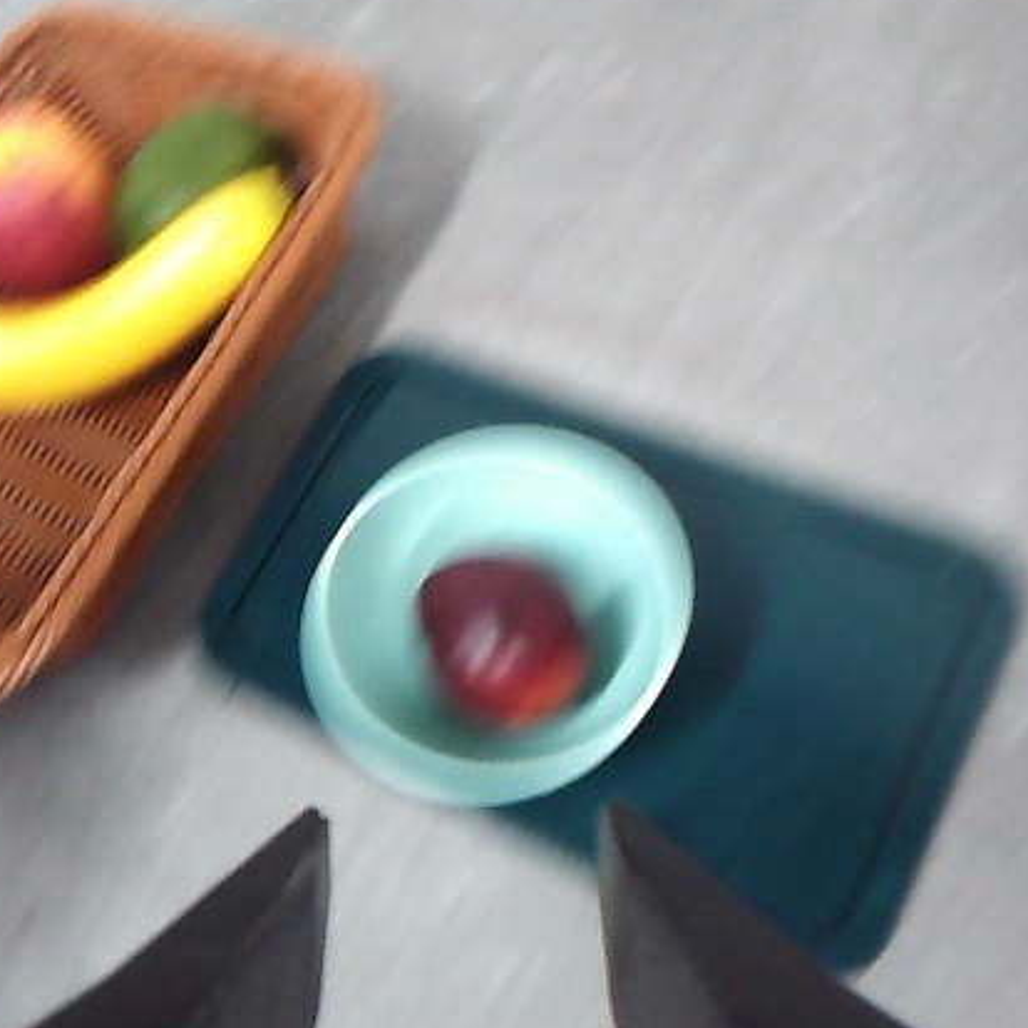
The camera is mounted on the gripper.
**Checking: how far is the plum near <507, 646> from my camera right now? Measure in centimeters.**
~35 cm

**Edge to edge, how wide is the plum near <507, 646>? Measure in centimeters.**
~5 cm

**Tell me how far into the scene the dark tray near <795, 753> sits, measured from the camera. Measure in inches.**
~15 in

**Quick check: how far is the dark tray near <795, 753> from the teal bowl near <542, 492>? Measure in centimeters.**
~12 cm

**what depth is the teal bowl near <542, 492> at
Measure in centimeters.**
~39 cm

